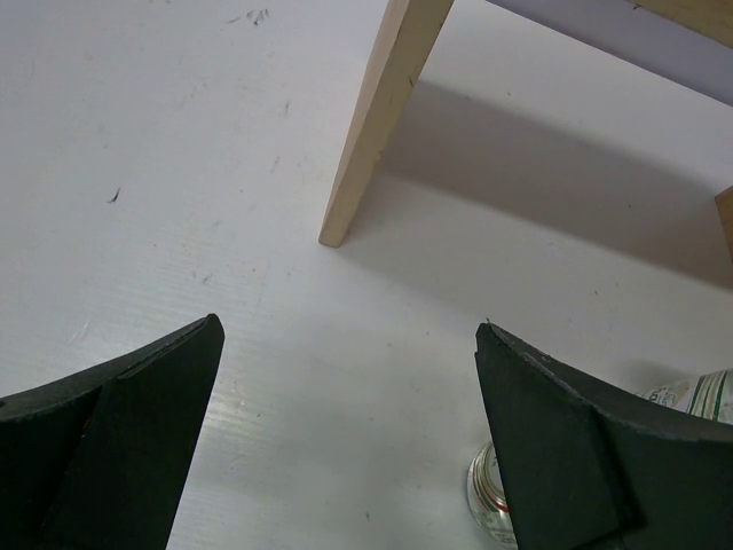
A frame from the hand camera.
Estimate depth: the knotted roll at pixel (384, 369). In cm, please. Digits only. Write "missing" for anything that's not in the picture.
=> missing
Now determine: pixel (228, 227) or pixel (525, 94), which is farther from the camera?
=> pixel (525, 94)
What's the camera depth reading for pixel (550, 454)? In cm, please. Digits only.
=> 9.1
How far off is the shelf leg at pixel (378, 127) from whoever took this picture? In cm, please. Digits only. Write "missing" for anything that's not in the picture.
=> 21.1
